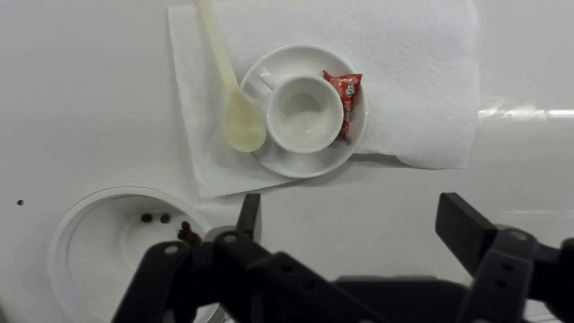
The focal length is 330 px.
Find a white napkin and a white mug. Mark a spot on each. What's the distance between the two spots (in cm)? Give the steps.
White napkin: at (403, 41), depth ≈ 30.9 cm
White mug: at (303, 104), depth ≈ 31.4 cm
Gap across the image ≈ 11.1 cm
Depth gap = 31.4 − 30.9 = 0.5 cm
Straight-line distance = √(gap across the image² + depth gap²) = √(11.1² + 0.5²) = 11.1 cm
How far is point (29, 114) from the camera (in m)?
0.316
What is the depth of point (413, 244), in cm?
35.5
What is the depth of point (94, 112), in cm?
31.7
